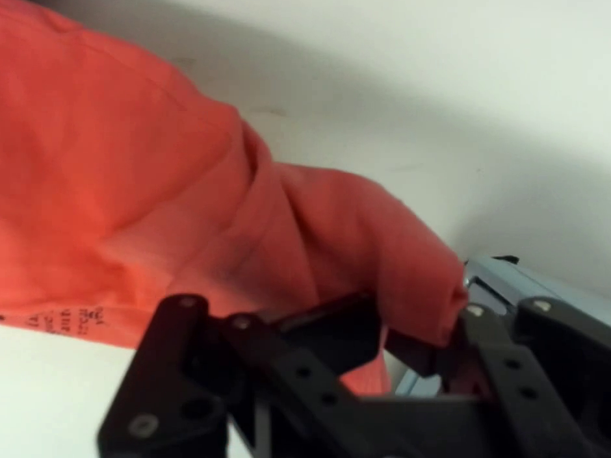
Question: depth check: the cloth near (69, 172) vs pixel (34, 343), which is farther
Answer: pixel (34, 343)

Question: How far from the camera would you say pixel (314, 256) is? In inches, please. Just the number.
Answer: 6.4

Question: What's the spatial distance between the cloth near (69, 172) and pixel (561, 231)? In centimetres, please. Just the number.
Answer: 28.3

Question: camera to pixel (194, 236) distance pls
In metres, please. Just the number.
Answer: 0.151

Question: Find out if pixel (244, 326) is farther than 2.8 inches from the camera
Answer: yes

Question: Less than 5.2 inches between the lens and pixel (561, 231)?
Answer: no

